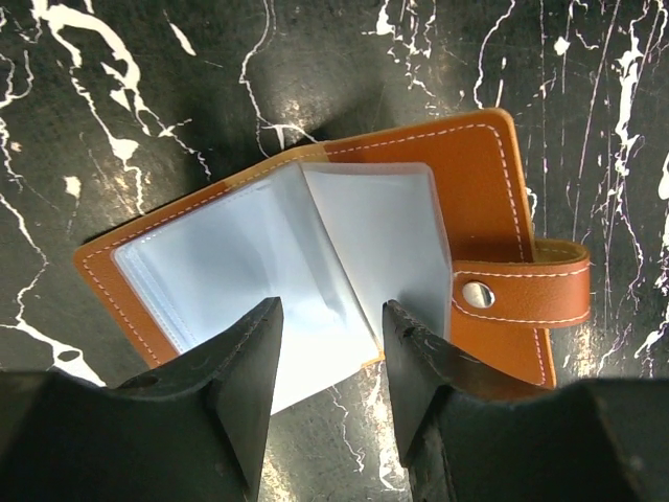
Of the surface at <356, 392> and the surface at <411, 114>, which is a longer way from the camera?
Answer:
Ranking the surface at <356, 392> and the surface at <411, 114> by depth, the farther comes out as the surface at <356, 392>.
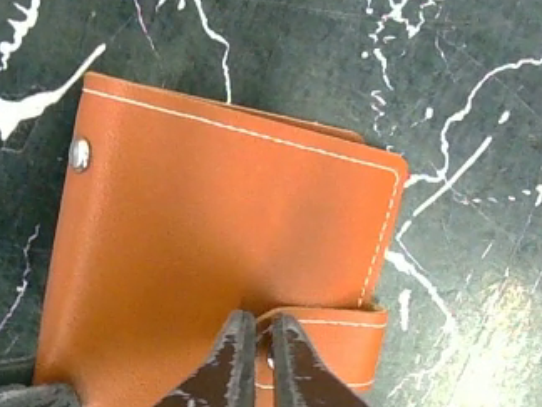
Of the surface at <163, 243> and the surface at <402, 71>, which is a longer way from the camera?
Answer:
Ranking the surface at <163, 243> and the surface at <402, 71> by depth, the farther comes out as the surface at <402, 71>.
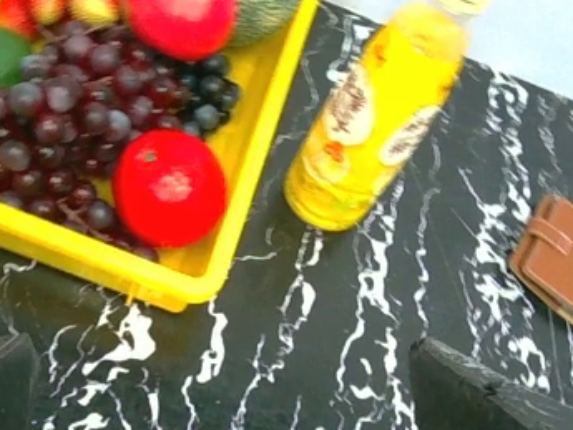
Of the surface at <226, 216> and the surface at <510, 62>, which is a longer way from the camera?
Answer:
Ranking the surface at <226, 216> and the surface at <510, 62> by depth, the farther comes out as the surface at <510, 62>.
